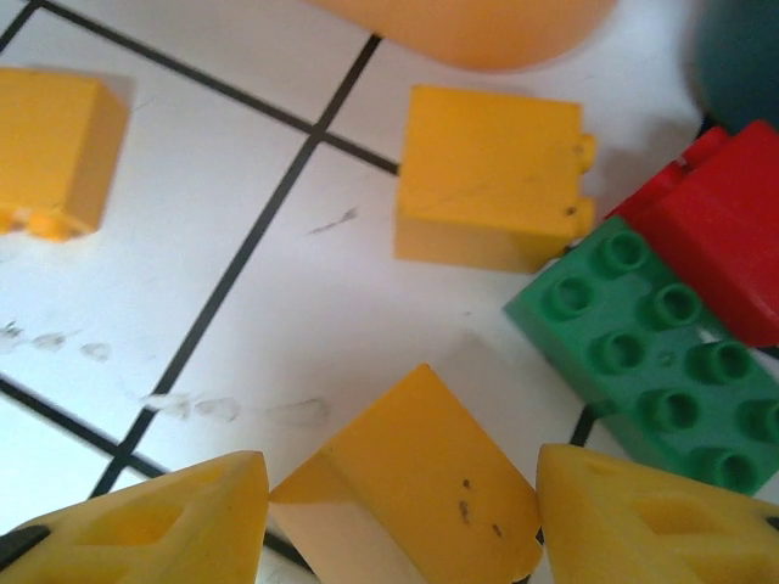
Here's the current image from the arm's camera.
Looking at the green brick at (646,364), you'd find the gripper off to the left in this shot.
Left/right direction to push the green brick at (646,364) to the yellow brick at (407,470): left.
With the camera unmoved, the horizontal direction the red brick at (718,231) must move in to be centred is left.
